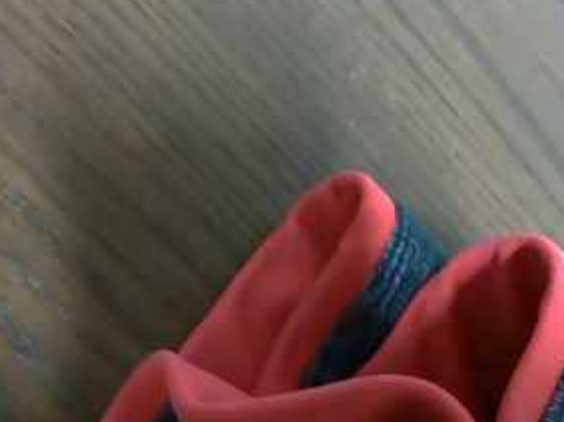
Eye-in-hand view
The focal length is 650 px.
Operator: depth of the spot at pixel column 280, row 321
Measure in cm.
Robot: ~13.2 cm
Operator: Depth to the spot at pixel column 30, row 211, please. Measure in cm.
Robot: ~13.7 cm
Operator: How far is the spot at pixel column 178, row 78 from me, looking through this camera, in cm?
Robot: ~16.5 cm
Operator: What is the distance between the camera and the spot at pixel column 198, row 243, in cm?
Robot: ~15.1 cm
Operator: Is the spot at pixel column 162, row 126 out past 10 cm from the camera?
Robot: yes
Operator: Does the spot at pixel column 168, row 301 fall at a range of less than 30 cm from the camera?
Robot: yes
